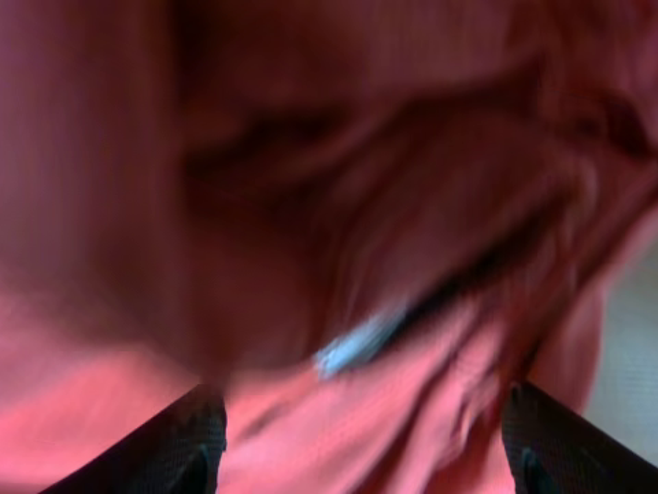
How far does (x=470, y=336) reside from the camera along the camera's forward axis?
17.0 cm

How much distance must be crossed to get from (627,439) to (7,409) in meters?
0.267

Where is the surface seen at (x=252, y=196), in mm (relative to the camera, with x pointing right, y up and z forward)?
(-23, 15, 139)

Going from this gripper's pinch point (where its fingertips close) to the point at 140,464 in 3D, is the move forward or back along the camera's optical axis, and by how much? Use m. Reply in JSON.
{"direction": "back", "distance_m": 0.031}

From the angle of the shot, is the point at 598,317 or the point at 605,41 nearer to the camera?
the point at 605,41

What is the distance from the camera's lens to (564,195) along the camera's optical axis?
148mm

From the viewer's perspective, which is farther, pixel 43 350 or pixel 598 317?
pixel 598 317

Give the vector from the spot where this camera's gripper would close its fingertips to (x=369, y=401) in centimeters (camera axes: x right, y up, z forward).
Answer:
(0.9, -2.7, 8.0)

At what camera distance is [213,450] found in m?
0.092

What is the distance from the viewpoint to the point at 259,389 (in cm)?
16.6

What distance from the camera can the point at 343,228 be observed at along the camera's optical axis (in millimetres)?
145

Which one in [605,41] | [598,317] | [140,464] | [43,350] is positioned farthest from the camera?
[598,317]

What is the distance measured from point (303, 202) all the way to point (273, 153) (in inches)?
0.70

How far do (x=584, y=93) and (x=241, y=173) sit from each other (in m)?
0.112

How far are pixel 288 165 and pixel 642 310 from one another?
157 mm

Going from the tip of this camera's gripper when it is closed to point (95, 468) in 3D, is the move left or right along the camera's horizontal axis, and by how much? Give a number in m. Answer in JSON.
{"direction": "left", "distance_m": 0.039}

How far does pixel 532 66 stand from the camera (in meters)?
0.130

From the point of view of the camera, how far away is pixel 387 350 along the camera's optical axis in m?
0.167

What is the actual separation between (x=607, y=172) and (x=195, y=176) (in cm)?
13.6

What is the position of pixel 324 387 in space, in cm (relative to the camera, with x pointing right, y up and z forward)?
(-0.2, -5.4, 17.1)

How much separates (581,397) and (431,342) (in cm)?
8.5

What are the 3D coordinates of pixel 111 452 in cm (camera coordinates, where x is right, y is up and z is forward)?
(-3.2, -3.0, 6.7)

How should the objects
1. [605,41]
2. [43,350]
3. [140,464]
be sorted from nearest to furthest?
1. [140,464]
2. [605,41]
3. [43,350]

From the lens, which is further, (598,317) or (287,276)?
(598,317)

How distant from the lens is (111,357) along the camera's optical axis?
0.502 feet

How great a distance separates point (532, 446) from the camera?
7.8cm

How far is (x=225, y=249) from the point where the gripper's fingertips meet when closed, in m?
0.071
